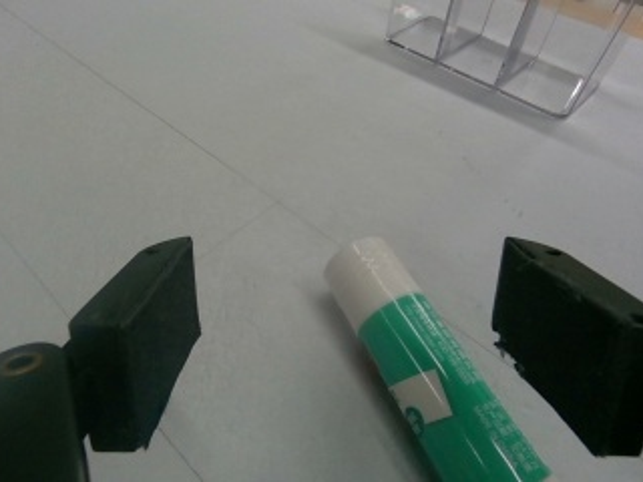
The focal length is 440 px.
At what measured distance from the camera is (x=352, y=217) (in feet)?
0.627

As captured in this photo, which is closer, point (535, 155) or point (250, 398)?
point (250, 398)

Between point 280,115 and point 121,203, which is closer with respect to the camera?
point 121,203

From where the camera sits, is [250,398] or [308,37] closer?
[250,398]

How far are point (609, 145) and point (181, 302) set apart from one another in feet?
0.800

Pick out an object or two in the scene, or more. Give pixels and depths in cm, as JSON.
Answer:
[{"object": "green-and-white glue stick", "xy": [429, 378], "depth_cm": 12.1}]

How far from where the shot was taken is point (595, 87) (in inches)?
10.38

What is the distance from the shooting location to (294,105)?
0.799 feet

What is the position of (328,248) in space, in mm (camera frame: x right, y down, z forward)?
(3, 3, 179)

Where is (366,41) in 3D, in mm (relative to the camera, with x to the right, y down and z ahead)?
(30, -136, 297)

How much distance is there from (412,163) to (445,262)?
61 mm

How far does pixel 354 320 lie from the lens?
0.463 feet

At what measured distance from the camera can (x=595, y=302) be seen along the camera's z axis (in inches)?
2.84

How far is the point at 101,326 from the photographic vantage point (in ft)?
0.205

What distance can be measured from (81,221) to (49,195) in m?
0.024

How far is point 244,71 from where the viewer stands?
26.3 cm

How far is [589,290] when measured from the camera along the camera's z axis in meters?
0.075

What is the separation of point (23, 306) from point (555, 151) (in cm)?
25.2
